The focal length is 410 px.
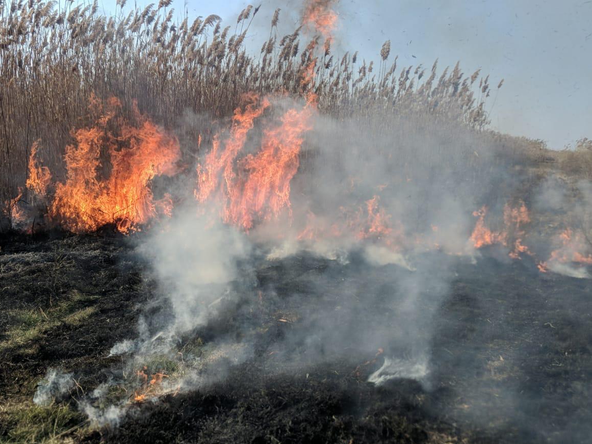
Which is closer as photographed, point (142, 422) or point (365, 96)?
point (142, 422)

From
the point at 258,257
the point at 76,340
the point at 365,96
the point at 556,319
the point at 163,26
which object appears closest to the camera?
the point at 76,340

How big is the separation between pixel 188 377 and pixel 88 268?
2725 mm

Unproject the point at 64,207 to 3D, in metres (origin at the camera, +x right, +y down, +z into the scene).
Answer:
(-3.71, -0.23, 6.13)

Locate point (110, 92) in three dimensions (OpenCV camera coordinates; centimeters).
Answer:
(-320, -224, 667)

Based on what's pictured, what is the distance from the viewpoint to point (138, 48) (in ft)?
22.8

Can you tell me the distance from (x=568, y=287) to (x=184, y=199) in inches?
216

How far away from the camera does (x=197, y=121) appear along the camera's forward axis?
7.28 metres

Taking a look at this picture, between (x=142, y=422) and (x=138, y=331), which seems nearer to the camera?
(x=142, y=422)

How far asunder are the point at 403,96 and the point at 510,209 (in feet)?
11.0

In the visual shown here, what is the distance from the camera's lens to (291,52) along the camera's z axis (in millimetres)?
7753

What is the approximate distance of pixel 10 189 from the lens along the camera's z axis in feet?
19.9

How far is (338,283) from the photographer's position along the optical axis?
469cm

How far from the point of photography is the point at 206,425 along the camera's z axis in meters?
2.32

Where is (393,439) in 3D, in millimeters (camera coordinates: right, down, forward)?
(518, 1179, 2277)

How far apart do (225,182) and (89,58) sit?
3.11 meters

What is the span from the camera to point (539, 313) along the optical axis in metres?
4.15

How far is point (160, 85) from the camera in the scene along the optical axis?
7065 millimetres

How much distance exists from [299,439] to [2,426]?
5.70 ft

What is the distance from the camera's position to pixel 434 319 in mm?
3844

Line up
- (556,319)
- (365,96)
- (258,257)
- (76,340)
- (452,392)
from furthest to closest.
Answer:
1. (365,96)
2. (258,257)
3. (556,319)
4. (76,340)
5. (452,392)

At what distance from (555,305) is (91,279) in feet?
16.3

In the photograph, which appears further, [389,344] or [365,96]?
[365,96]
